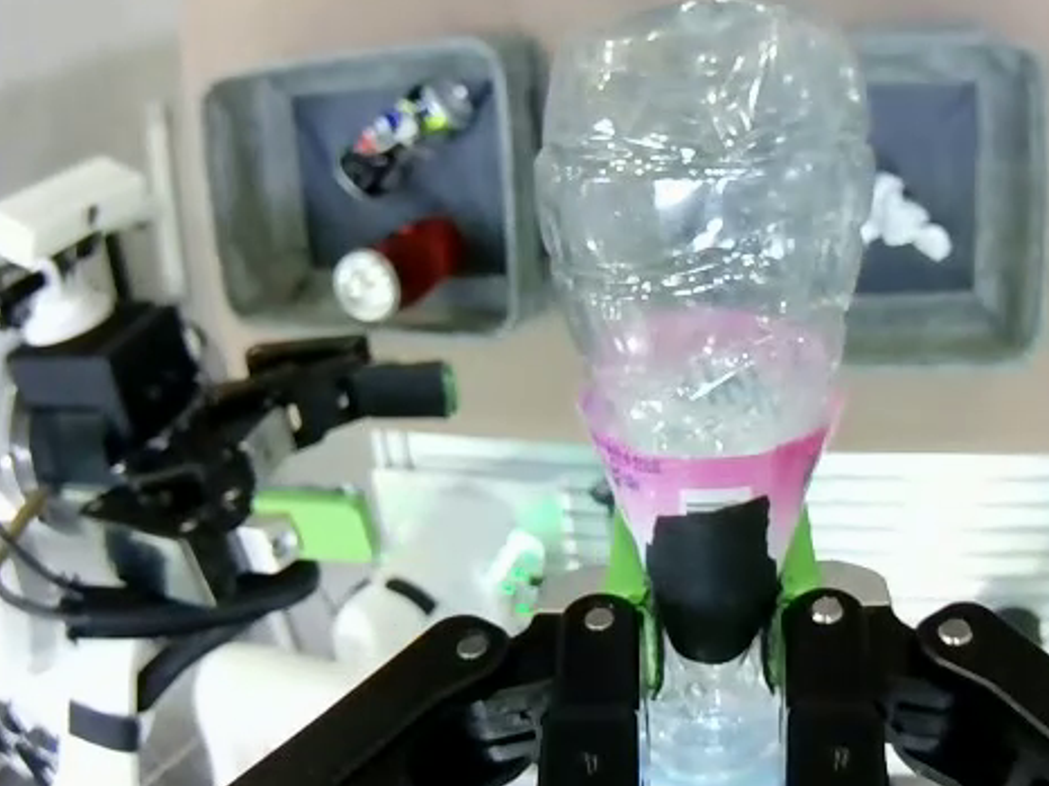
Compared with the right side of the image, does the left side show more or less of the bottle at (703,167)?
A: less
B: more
A: less

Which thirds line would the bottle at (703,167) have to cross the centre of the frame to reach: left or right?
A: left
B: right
A: left

